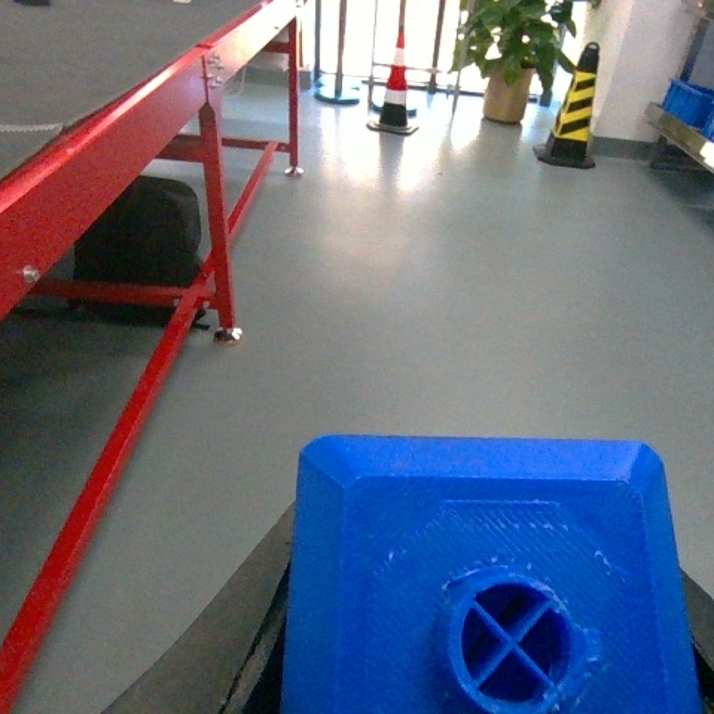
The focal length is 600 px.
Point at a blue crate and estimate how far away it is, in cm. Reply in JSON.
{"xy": [476, 576], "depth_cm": 6.4}
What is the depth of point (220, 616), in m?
0.066
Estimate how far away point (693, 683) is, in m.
0.060
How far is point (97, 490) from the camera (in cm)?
113.2
